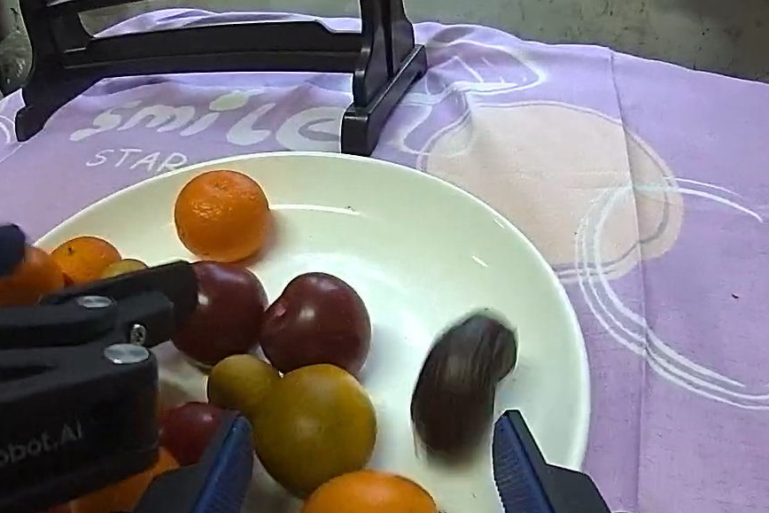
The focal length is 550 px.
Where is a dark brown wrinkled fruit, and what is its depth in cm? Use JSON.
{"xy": [452, 402], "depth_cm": 15.6}
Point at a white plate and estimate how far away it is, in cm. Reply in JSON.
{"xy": [427, 254], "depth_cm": 23.8}
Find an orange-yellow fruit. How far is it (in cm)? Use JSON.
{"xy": [34, 278], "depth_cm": 16.6}
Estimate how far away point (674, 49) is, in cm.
80.5
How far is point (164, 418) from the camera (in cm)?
16.0
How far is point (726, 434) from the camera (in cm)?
16.7
